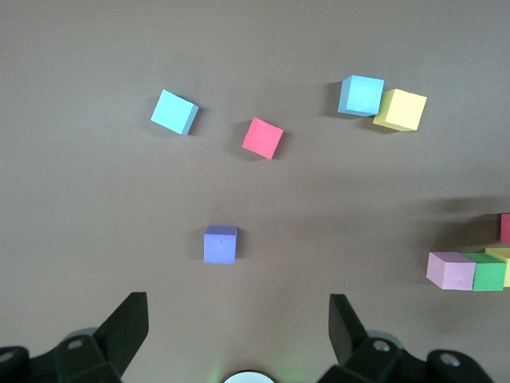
### How far forward until the jaws are level with the pink block near x=263, y=137?
41.2 cm

### Relative to the gripper's current aim, how far over and up or down is the pink block near x=263, y=137?
2.0 cm right / 13.1 cm up

### Where is the purple cube near x=220, y=238 left-right relative to the gripper fingers, and how far?
6.2 cm left

